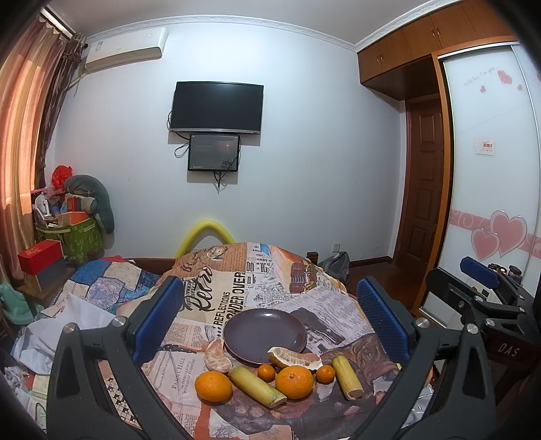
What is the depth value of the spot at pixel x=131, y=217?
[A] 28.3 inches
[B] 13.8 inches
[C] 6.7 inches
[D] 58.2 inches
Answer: [D] 58.2 inches
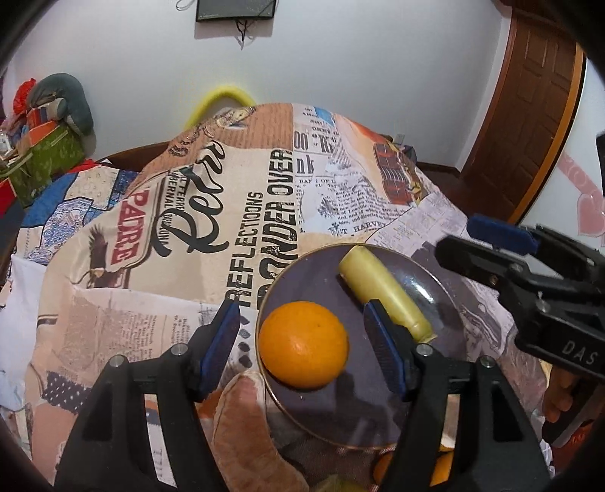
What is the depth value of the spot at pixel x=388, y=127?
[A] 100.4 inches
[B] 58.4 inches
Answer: [B] 58.4 inches
